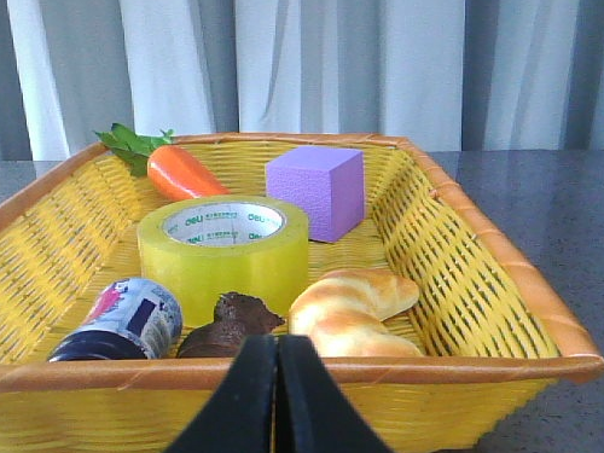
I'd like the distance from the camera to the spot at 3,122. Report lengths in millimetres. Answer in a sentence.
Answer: The z-distance from the camera to the spot at 3,122 is 760 millimetres.
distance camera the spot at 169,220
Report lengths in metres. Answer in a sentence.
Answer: The spot at 169,220 is at a depth of 0.396 metres.
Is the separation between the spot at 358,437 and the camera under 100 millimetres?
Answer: yes
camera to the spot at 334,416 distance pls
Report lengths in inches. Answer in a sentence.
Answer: The spot at 334,416 has a depth from the camera of 3.2 inches.
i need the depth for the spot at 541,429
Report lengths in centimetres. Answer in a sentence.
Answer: Looking through the camera, the spot at 541,429 is about 28.9 centimetres away.
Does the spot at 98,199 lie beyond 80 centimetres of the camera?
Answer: no
